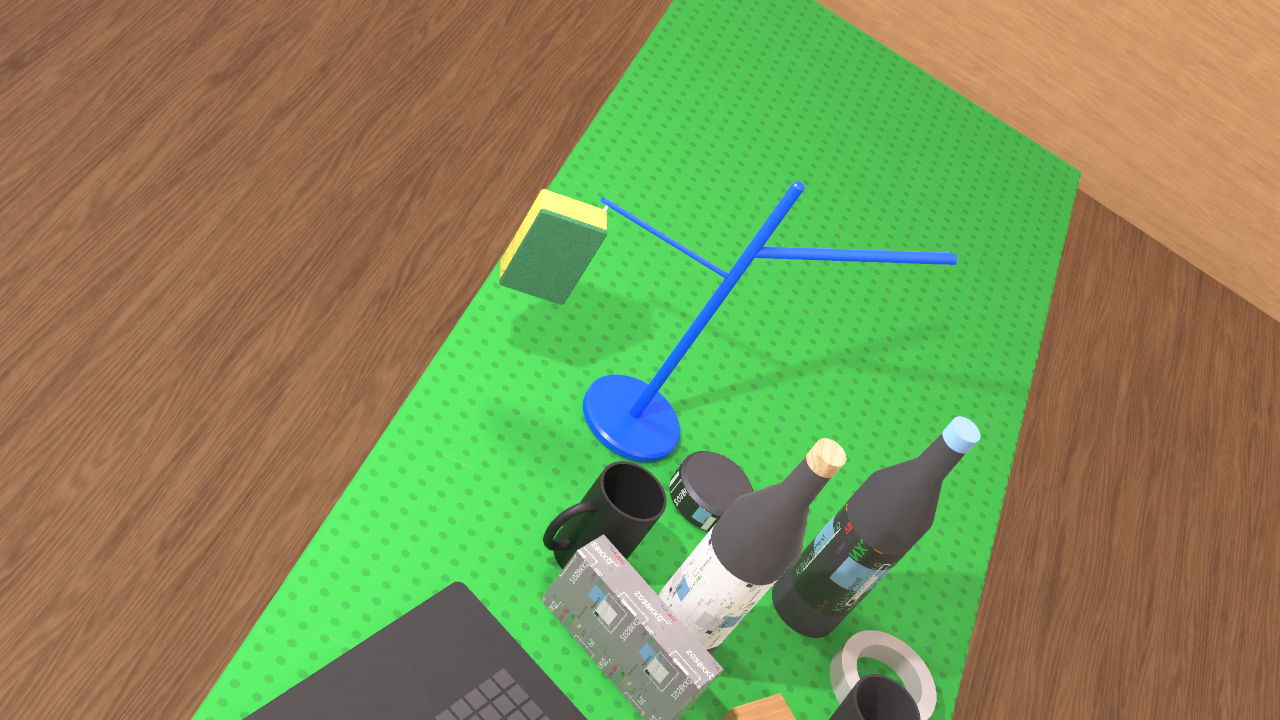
How far off is point <602, 589> from whoever took this picture (m)? Just the number. 1.69
Is it the case that point <257, 604> lies farther from the camera than point <291, 685>? Yep.
Estimate how far from the lens the mug located at <604, 517> is. Give it in m. Just the number. 1.72
1.2m: is the bottle located at <748, 549> farther than that from the camera? Yep.
